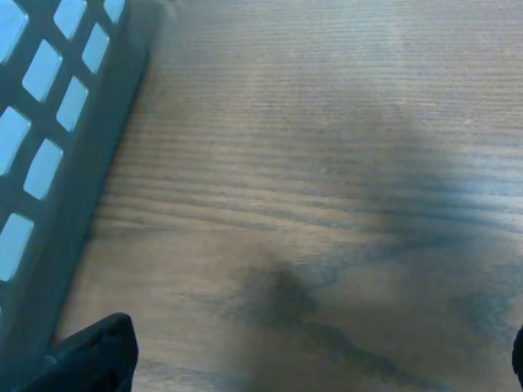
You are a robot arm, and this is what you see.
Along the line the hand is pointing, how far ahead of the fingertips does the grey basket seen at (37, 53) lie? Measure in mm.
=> around 101 millimeters
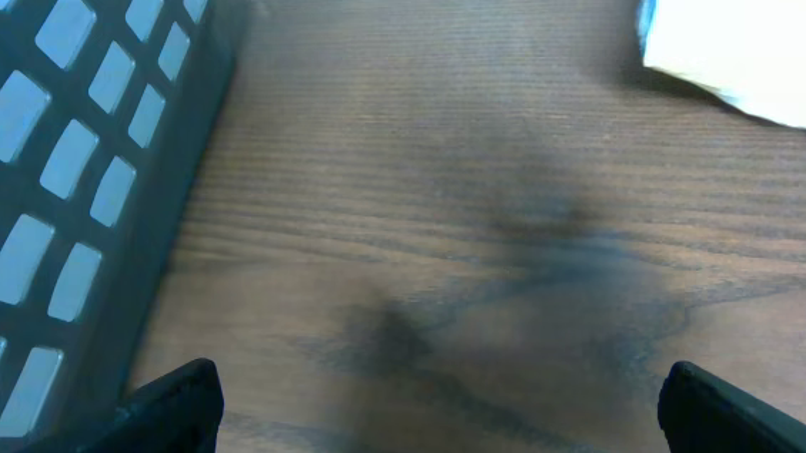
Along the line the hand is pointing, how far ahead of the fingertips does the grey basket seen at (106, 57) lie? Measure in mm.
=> around 101 millimeters
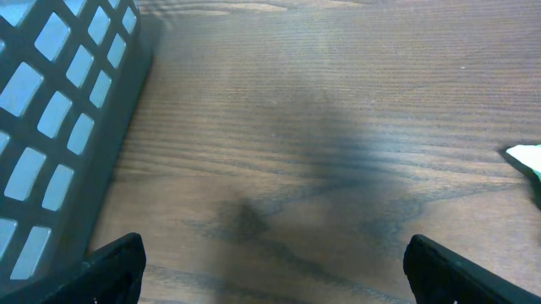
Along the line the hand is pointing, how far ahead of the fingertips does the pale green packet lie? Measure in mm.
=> around 87 millimeters
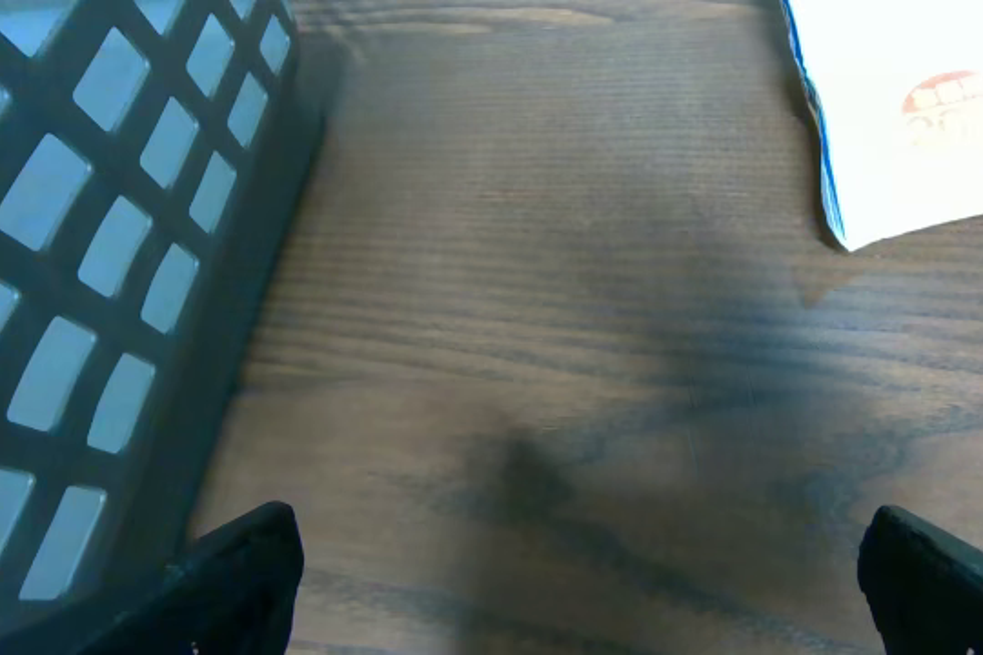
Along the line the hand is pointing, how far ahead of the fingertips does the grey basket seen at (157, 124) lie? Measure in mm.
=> around 99 millimeters
